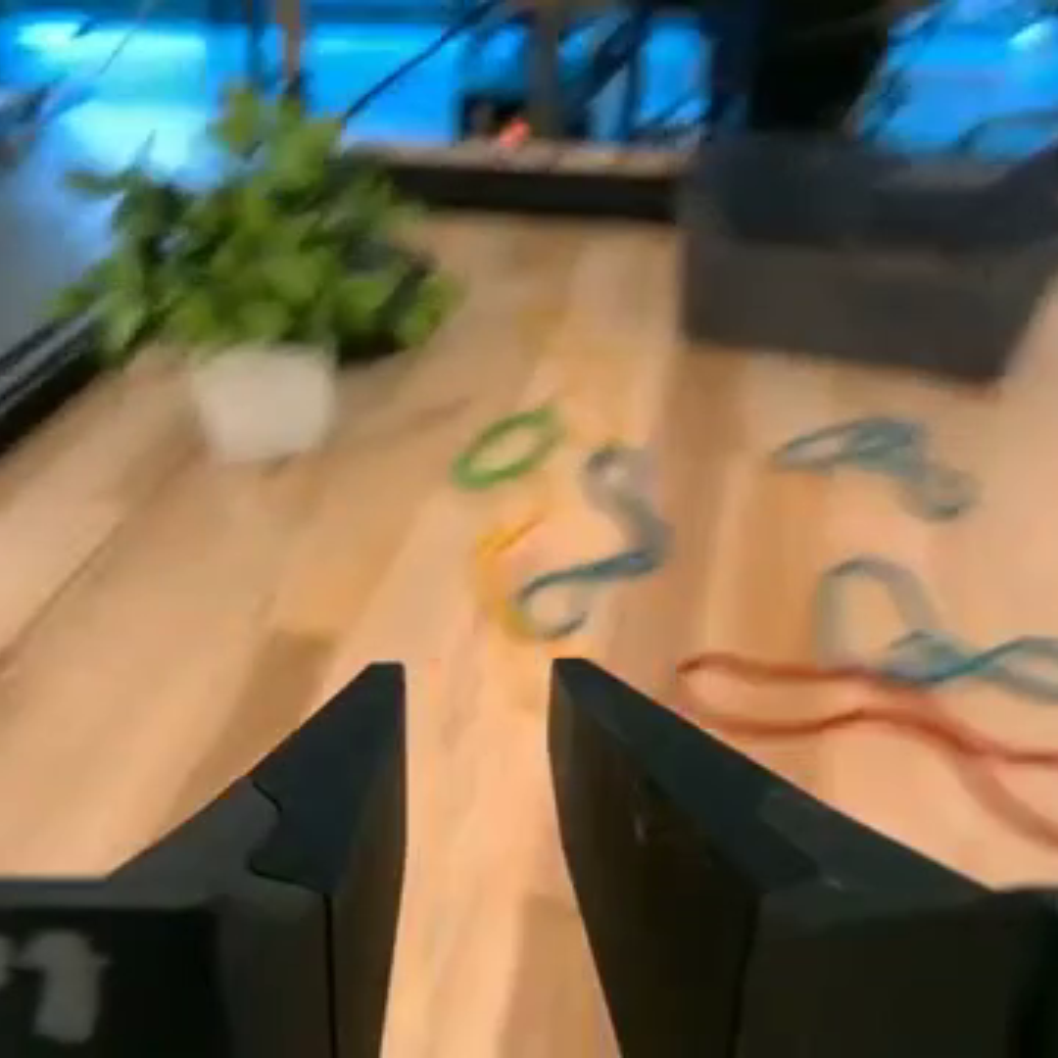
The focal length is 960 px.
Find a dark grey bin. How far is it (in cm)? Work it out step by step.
Position in the image: (859, 280)
Edge pixels: (683, 229), (1050, 280)
Apparent size = sqrt((1050 - 683)**2 + (280 - 229)**2) = 371 px
Physical size ~ 17.8 cm
Depth = focal length * physical size / apparent size = 960 * 17.8 / 371 = 46.1 cm
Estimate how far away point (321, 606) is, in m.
0.393
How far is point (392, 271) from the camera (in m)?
0.424
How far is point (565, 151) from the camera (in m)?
0.821
